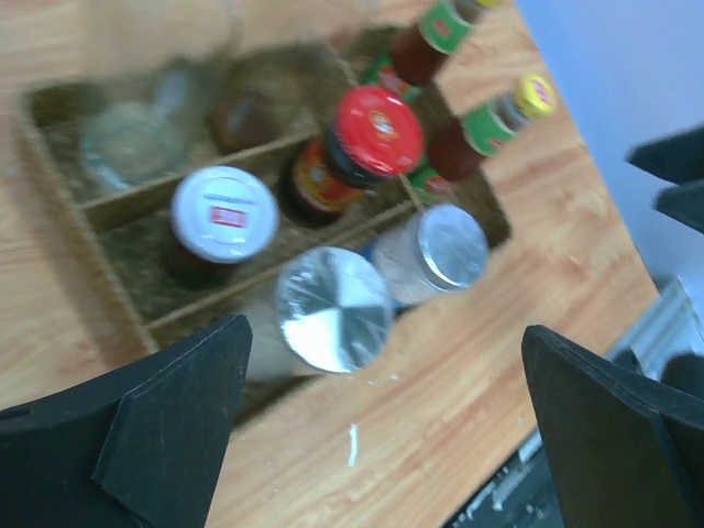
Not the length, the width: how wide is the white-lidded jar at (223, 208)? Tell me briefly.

0.061 m wide.

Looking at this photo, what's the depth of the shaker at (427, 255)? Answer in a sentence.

The depth is 0.301 m.

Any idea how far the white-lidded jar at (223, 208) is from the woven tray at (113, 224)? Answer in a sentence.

My estimate is 0.107 m.

